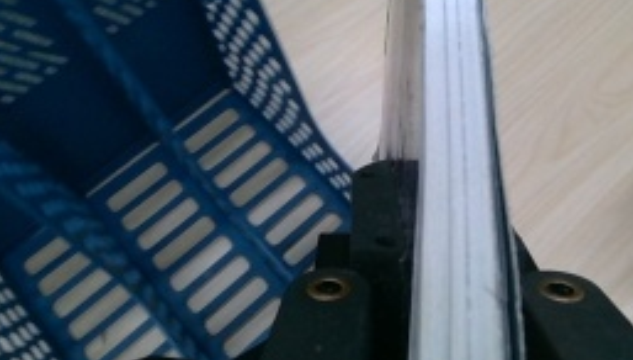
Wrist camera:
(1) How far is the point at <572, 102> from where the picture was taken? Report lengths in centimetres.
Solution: ~48.8cm
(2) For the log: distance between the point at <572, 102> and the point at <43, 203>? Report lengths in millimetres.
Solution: ~443mm
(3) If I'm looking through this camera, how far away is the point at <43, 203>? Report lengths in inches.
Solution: ~13.1in
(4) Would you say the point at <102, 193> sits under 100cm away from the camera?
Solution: Yes
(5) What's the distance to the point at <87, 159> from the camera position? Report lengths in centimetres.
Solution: ~46.8cm
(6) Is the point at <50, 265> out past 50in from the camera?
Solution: No
